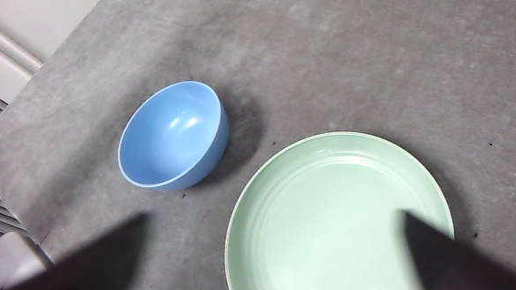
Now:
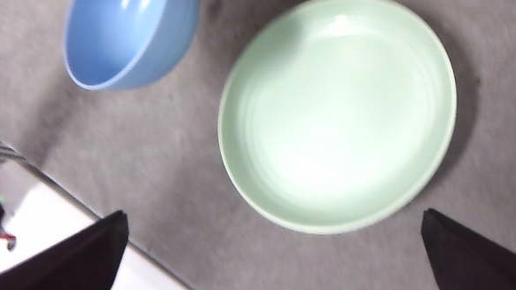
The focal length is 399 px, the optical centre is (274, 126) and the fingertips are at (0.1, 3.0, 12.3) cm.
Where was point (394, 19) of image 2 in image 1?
[399, 161]
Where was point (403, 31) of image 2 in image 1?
[407, 173]
